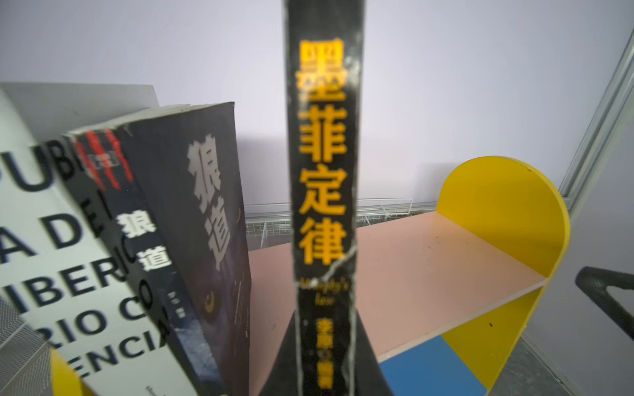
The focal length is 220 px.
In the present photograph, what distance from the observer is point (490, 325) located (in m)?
0.402

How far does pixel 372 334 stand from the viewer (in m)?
0.239

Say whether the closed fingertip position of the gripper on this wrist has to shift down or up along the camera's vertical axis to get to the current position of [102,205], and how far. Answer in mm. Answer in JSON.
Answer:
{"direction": "up", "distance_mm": 47}

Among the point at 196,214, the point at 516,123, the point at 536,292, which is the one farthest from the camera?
the point at 516,123

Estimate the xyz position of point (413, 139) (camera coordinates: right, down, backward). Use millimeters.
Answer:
(199, -112, -477)

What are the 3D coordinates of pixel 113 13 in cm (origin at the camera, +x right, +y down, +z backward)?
(-31.3, -25.7, -33.5)

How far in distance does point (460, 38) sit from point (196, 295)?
54.3cm

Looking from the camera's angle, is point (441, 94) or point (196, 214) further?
point (441, 94)

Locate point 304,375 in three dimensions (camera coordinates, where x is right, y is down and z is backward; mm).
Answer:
(-4, 40, -53)

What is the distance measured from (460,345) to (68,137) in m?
0.635

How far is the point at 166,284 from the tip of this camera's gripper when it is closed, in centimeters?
8.1

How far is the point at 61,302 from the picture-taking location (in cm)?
10.0

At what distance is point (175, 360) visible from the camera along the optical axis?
13.2 cm

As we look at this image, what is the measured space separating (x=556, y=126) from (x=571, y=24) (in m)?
0.191

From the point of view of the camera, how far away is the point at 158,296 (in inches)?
4.53

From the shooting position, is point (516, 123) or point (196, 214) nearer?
point (196, 214)

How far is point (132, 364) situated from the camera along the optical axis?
0.409 ft

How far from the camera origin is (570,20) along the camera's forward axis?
0.422 metres

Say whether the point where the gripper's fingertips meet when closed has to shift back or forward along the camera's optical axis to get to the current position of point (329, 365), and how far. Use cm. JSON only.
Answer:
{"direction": "back", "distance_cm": 4.1}

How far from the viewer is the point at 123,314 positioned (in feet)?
0.368

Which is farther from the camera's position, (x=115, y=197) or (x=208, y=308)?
(x=208, y=308)

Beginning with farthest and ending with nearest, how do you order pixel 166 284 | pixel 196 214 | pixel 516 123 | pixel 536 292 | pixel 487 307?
pixel 516 123, pixel 536 292, pixel 487 307, pixel 196 214, pixel 166 284

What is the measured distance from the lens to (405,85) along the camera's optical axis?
431mm

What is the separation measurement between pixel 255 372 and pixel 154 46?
456mm

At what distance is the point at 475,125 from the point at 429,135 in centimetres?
10.5

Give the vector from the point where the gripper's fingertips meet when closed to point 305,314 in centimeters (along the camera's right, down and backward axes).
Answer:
(-0.3, -2.5, 4.3)

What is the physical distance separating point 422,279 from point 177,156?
0.317 metres
